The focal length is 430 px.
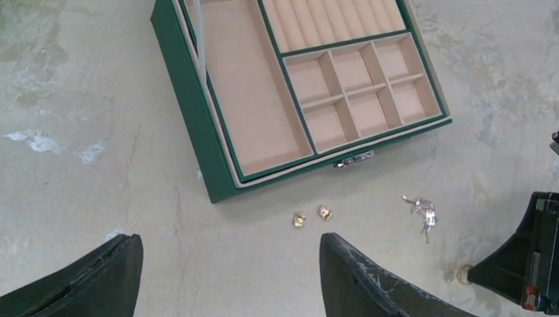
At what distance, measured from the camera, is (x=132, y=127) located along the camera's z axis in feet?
1.136

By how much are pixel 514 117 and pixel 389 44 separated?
225mm

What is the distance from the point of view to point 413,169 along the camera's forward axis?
0.458 m

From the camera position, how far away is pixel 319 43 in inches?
14.60

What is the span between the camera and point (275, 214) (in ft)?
1.256

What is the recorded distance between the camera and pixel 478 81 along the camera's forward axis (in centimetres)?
52.6

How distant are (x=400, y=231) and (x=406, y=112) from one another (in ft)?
0.387

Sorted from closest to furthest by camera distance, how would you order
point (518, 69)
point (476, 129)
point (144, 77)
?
point (144, 77)
point (476, 129)
point (518, 69)

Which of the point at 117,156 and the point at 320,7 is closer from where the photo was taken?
the point at 117,156

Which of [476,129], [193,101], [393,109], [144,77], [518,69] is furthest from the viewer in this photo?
[518,69]

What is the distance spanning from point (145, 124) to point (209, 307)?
15.8 centimetres

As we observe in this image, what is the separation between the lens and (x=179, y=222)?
0.346 m

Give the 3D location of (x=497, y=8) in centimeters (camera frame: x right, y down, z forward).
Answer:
(27.5, -19.0, 56.8)

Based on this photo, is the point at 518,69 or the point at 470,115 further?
the point at 518,69

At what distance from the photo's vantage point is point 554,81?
58.6 cm

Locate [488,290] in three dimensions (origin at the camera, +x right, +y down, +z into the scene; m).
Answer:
(0.220, 0.139, 0.465)

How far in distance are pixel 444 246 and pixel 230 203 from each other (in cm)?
23.5

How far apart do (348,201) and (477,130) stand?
7.80 inches

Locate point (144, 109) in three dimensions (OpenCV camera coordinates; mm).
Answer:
(-113, -41, 353)

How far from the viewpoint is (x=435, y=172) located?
1.539ft

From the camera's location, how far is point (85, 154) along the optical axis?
32.7 centimetres

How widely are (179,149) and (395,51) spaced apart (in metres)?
0.223
